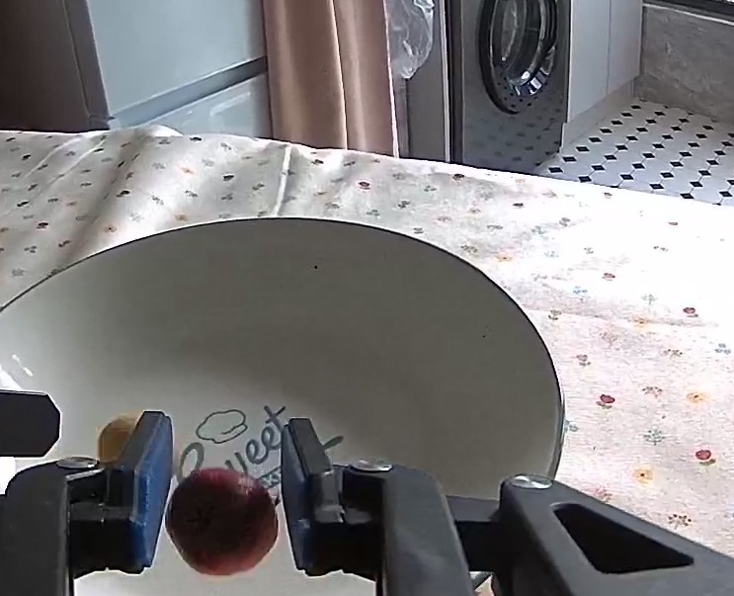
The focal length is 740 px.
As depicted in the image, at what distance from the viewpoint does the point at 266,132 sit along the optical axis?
4.076 feet

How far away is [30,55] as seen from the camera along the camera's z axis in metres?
1.013

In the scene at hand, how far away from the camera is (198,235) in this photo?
1.005 feet

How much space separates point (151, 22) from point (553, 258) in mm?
851

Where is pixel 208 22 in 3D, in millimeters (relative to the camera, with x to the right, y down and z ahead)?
(-238, -431, 1076)

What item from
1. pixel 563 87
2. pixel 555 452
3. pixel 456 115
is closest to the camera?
pixel 555 452

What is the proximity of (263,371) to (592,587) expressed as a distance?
0.718ft

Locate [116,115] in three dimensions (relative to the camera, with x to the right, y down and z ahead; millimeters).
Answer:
(-359, -266, 1000)

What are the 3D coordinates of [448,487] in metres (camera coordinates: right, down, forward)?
(0.026, 0.058, 0.221)

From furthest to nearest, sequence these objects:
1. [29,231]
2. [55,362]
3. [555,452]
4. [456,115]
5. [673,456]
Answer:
[456,115] > [29,231] > [55,362] > [673,456] > [555,452]

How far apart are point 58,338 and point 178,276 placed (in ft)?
0.187

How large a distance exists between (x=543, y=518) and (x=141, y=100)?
1058 mm

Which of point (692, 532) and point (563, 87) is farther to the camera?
point (563, 87)

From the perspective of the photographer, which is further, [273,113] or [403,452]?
[273,113]

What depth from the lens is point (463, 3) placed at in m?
1.554

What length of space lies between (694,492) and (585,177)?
6.338ft

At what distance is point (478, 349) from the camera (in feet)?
0.836

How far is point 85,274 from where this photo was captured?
0.286m

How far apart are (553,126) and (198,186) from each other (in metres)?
1.807

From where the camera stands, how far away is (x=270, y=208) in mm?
406

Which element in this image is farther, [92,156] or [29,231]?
[92,156]

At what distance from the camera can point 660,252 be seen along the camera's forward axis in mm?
352

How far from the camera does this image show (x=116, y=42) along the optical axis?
37.73 inches
